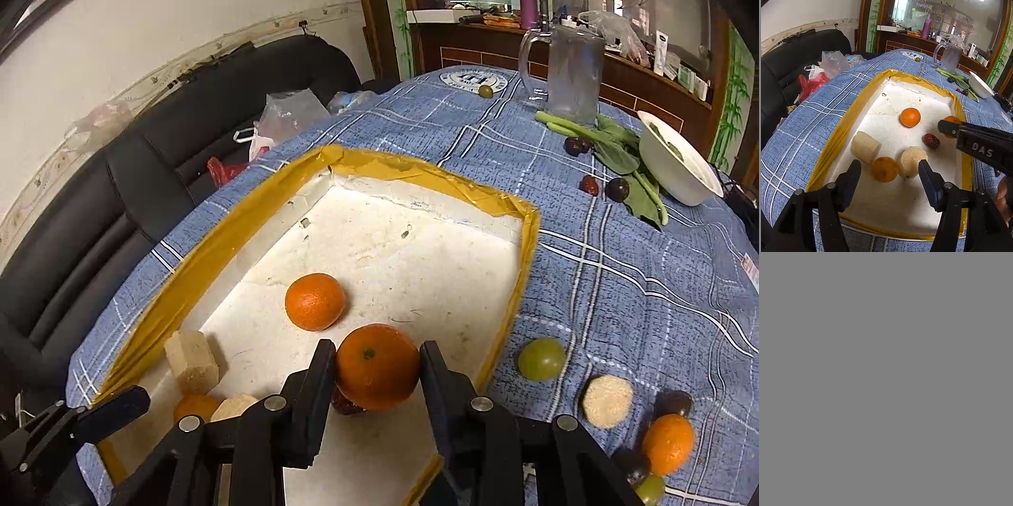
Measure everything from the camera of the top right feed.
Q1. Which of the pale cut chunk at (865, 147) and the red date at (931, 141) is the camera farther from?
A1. the red date

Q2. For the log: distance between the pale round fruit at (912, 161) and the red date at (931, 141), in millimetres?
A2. about 58 mm

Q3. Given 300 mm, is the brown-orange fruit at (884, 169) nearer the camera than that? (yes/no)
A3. yes

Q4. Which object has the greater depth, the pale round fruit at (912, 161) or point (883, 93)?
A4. point (883, 93)

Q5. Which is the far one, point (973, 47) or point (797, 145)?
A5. point (973, 47)

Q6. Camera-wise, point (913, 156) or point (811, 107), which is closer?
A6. point (913, 156)

